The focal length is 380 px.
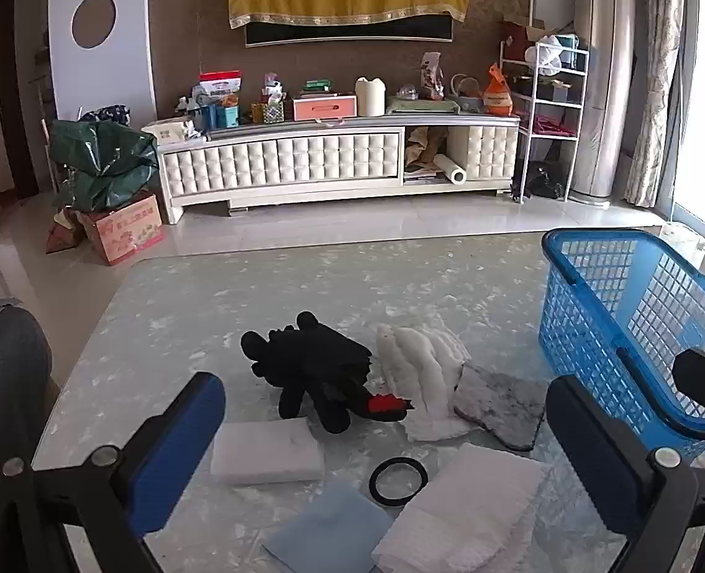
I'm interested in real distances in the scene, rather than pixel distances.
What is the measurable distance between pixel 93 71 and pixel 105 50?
12.8 centimetres

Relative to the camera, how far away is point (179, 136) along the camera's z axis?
1.398 metres

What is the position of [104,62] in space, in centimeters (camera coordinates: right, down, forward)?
(-131.1, -111.0, 139.6)

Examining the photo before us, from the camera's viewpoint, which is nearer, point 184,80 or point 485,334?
point 485,334

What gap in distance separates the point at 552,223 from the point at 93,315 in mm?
1941

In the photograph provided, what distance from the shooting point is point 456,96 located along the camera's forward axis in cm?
157.1

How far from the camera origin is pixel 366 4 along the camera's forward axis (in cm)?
140.6

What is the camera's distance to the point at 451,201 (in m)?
1.751

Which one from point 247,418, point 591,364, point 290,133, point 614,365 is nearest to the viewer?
point 614,365

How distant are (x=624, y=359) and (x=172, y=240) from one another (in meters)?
1.637

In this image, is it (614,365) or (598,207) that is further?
(598,207)

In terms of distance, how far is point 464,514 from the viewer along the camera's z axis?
21.8 centimetres

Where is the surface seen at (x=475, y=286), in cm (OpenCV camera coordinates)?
(16.4, 0.1, 49.2)

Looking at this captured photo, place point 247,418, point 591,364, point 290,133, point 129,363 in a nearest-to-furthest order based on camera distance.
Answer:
1. point 591,364
2. point 247,418
3. point 129,363
4. point 290,133

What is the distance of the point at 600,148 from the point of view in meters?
1.581

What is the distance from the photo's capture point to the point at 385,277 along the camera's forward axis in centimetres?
51.8

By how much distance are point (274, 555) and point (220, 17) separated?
198.5 centimetres

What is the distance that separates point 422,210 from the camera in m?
1.664

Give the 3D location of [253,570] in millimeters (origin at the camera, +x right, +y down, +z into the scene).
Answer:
(-77, 210, 218)

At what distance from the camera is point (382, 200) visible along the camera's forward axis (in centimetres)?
176.2

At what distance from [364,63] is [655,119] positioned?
1577 millimetres

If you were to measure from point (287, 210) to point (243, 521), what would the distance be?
5.086 ft

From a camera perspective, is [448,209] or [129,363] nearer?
[129,363]
